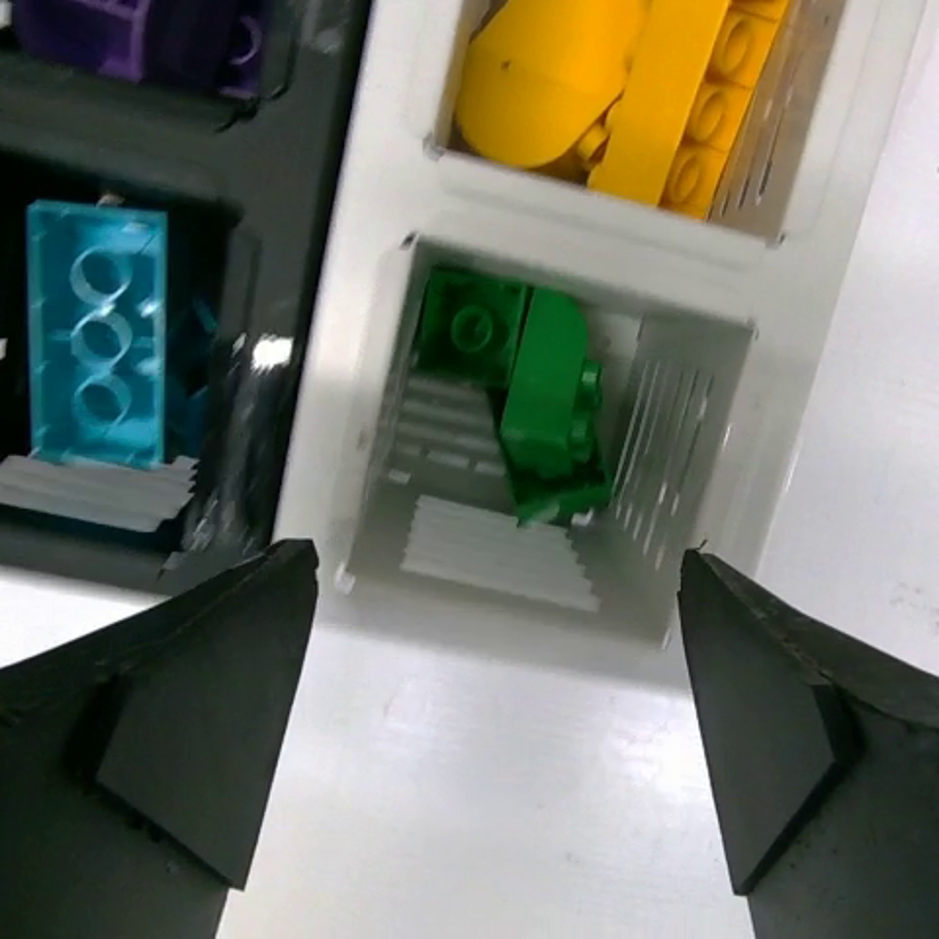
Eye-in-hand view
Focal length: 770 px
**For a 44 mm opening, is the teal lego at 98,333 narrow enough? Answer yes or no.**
Yes.

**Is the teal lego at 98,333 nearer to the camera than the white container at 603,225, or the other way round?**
The white container, it seems.

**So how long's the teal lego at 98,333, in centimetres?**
It comes to about 6.4 cm.

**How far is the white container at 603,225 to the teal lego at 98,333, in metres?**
About 0.129 m, straight-line.

